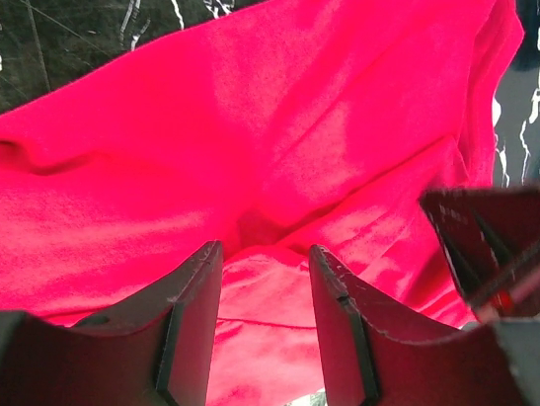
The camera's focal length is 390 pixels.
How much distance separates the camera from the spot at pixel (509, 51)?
roughly 23.0 centimeters
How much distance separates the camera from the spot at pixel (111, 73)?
roughly 14.6 centimeters
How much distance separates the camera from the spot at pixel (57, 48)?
roughly 14.6 centimeters
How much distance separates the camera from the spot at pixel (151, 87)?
roughly 15.7 centimeters
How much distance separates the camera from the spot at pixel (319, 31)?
roughly 18.0 centimeters
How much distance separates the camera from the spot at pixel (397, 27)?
roughly 19.8 centimeters
